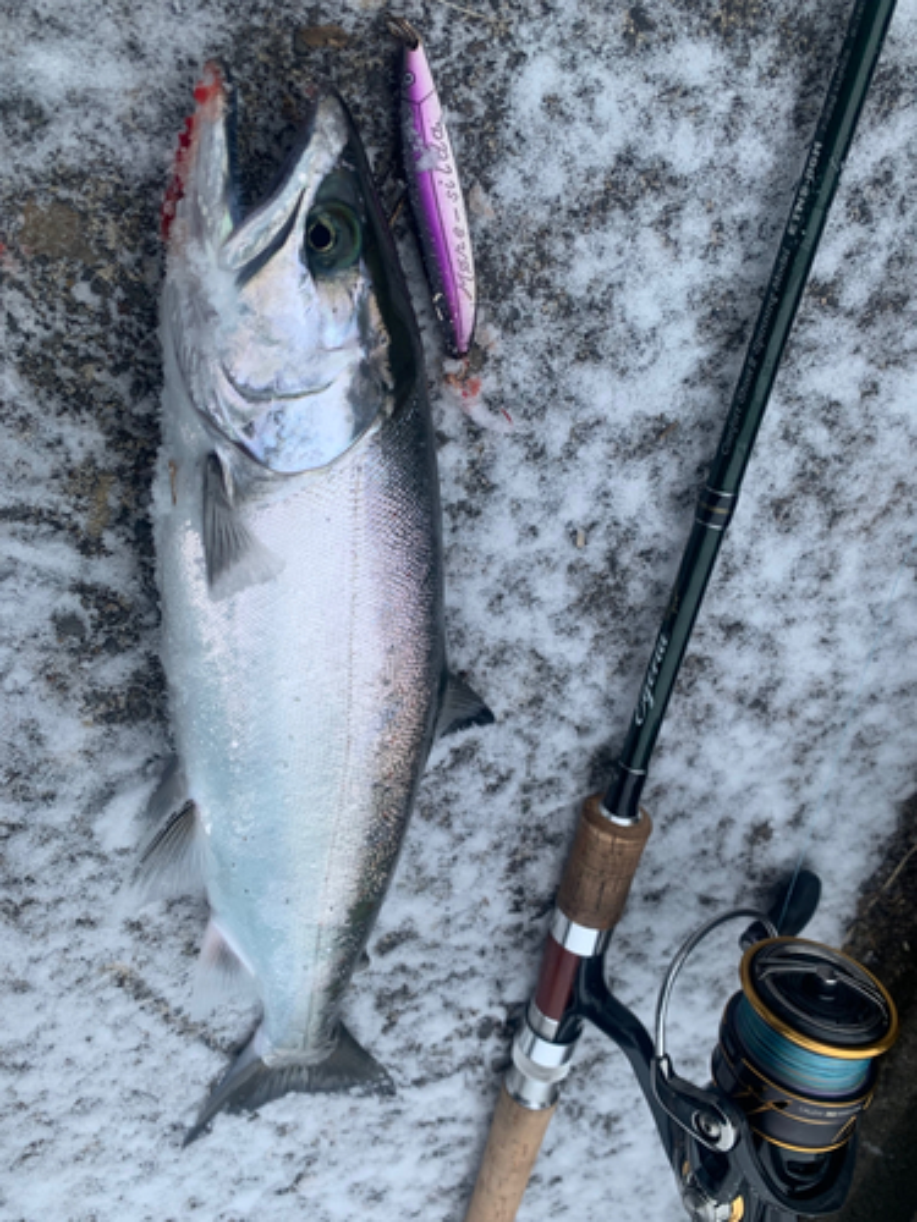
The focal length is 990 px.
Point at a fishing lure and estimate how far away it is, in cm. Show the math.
Location: (436, 194)
Edges: (402, 18), (463, 355)
Size in the image = √((463 - 402)² + (355 - 18)²) = 342 px
Real size ≈ 10.7 cm
Depth = focal length · real size / size in the image = 990 · 10.7 / 342 = 31.0 cm
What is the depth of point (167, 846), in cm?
33.1
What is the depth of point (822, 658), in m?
0.438
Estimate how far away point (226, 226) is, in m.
0.261
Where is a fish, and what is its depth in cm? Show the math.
Location: (289, 582)
Edges: (297, 1088), (311, 91)
Size in the image = √((311 - 297)² + (1088 - 91)²) = 997 px
Real size ≈ 29.7 cm
Depth = focal length · real size / size in the image = 990 · 29.7 / 997 = 29.5 cm
